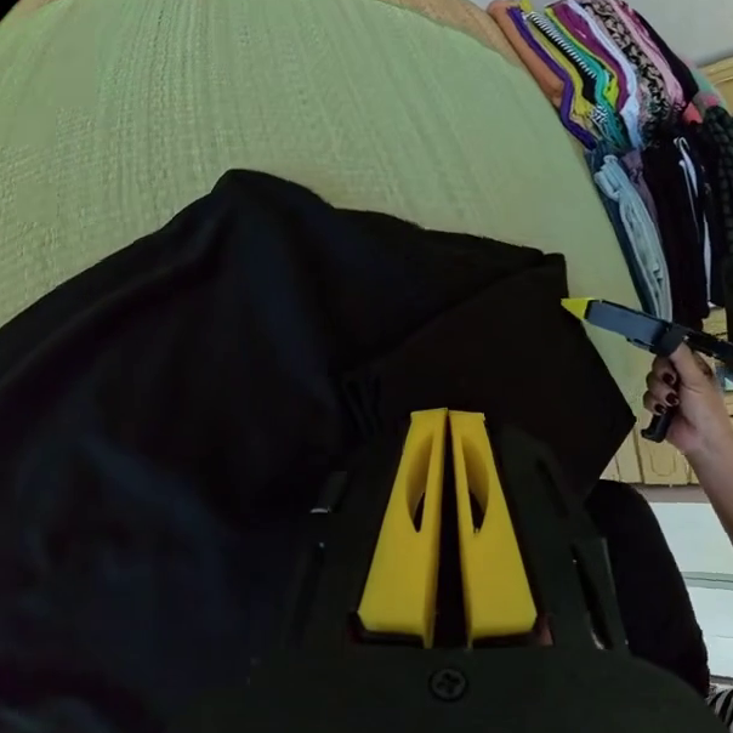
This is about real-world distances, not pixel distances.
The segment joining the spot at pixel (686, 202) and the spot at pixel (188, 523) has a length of 1089 mm.
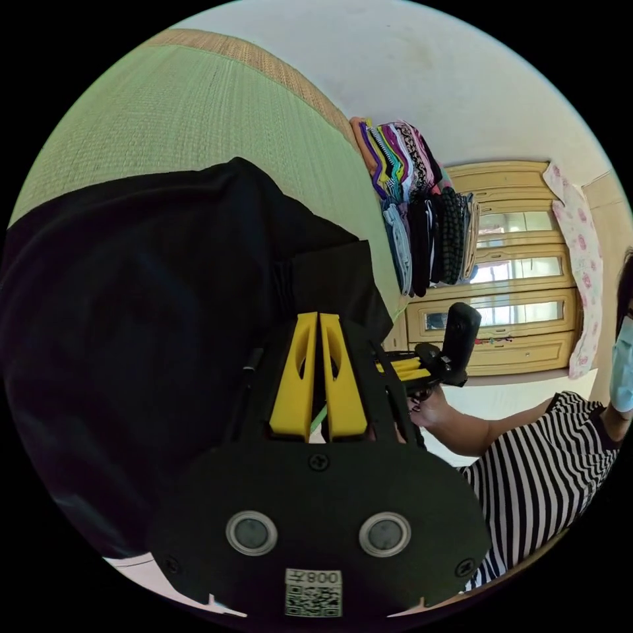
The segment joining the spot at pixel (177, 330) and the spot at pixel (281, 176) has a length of 339 mm.
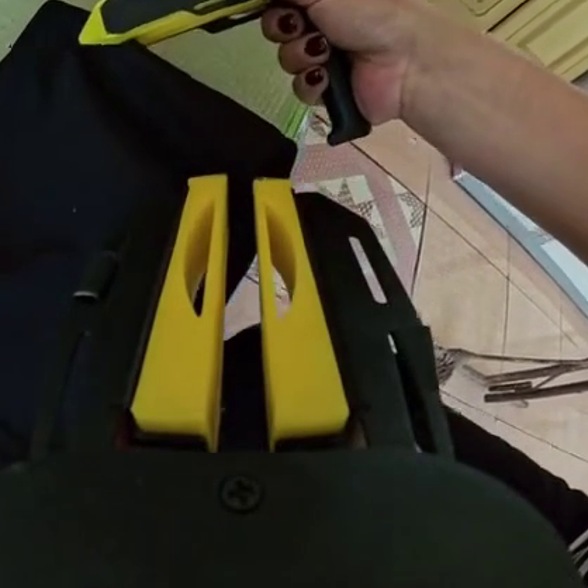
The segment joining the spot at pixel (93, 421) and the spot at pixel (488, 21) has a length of 1905 mm.
